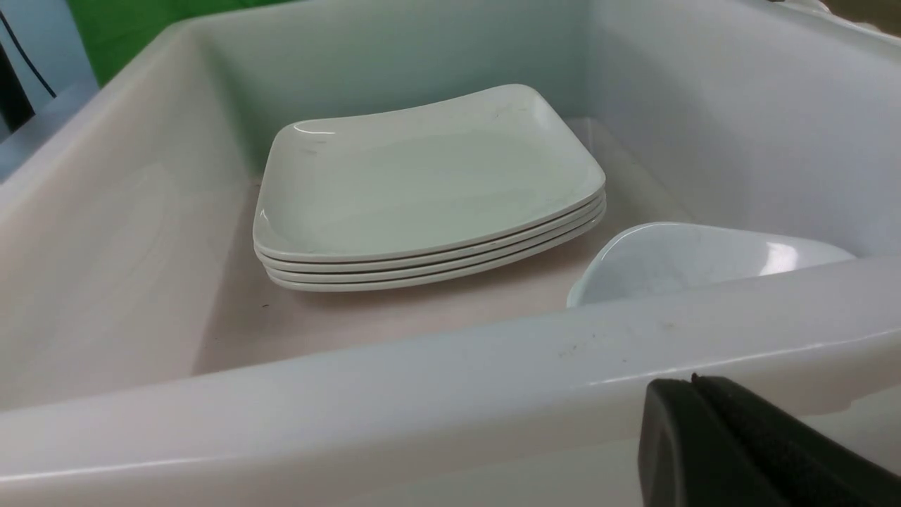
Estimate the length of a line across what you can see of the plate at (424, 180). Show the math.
Actual size ~ 23.1 cm
Opposite edges: (257, 207), (584, 148)
Size in pixels = sqrt((584 - 257)**2 + (207 - 148)**2) = 332 px
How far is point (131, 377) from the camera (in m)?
0.312
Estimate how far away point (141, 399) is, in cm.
13.5
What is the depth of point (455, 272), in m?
0.380
